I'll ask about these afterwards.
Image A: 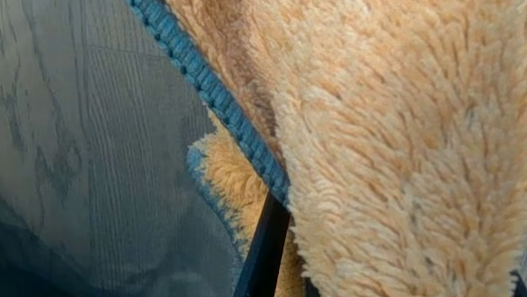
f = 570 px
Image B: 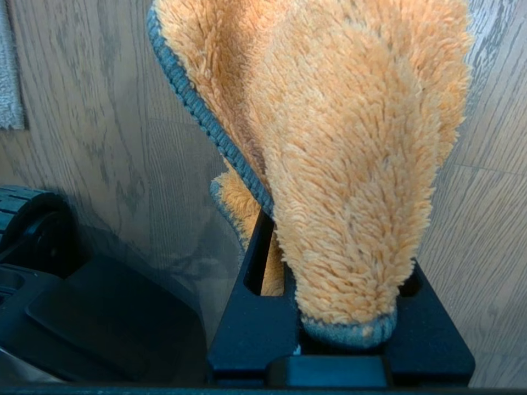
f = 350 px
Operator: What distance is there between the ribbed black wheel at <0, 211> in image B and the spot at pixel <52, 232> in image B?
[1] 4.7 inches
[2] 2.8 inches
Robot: 2
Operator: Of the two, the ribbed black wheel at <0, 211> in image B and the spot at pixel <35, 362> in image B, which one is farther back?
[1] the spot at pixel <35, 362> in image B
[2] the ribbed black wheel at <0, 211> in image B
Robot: 2
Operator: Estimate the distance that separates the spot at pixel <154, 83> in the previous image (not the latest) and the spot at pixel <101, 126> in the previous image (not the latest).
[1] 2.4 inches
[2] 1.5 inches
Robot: 1
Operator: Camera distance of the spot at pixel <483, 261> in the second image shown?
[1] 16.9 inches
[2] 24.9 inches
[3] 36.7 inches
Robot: 1
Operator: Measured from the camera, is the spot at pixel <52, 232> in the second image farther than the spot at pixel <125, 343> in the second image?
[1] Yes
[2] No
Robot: 1
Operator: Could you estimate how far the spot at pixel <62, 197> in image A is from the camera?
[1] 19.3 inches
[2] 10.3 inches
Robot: 1
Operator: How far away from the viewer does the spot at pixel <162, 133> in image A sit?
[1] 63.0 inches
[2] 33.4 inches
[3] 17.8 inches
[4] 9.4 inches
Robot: 3
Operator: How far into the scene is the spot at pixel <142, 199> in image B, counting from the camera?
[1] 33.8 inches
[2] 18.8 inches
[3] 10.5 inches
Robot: 2
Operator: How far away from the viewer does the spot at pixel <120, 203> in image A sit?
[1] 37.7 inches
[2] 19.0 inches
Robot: 2
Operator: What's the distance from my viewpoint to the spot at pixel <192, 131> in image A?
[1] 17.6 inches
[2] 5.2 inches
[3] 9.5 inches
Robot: 1
